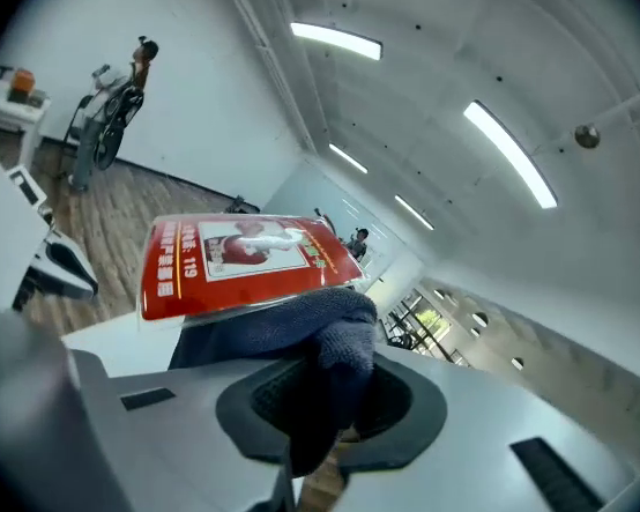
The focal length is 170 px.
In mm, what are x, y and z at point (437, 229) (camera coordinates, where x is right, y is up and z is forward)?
(3506, 805, 4544)

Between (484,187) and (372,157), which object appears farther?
(372,157)

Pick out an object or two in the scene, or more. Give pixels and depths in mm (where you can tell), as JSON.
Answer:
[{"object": "dark blue cloth", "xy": [329, 338], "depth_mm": 81}, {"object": "red instruction tag", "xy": [240, 261]}]

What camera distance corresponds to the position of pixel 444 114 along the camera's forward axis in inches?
73.15

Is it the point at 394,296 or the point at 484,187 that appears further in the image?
the point at 394,296

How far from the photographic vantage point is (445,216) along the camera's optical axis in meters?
4.03

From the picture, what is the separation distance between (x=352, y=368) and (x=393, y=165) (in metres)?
5.14

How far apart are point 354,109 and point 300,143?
77.56 inches

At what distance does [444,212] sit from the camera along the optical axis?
12.961 ft

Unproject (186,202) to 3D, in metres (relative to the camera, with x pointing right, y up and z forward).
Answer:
(-2.364, 0.923, 2.642)

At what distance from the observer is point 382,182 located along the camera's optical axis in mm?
5095

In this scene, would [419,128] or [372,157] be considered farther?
[372,157]

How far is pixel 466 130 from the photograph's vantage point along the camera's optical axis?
5.782ft

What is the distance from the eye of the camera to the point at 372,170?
471.0 centimetres

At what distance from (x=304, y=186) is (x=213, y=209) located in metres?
2.91

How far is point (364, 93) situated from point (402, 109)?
0.86 meters

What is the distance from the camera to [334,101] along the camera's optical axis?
11.110 feet

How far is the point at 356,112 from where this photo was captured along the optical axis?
336.6 centimetres
